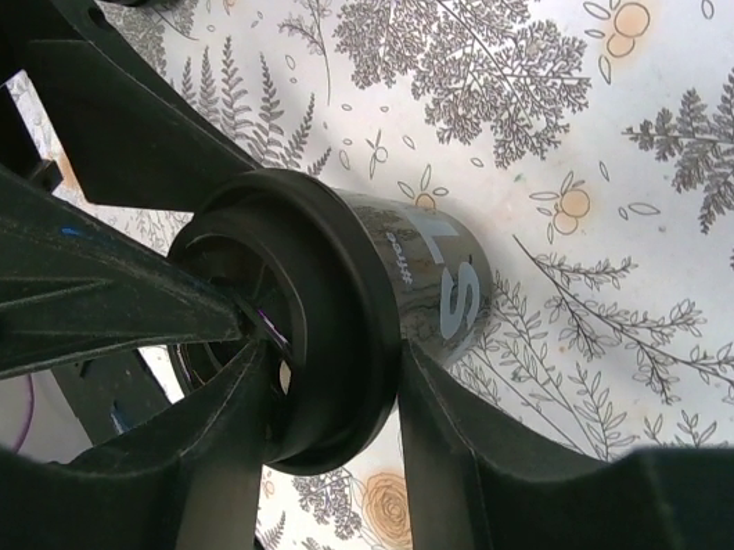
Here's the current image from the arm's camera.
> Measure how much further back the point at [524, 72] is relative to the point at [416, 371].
0.083 metres.
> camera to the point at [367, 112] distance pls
0.245 metres.
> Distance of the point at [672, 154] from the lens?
0.177 metres.
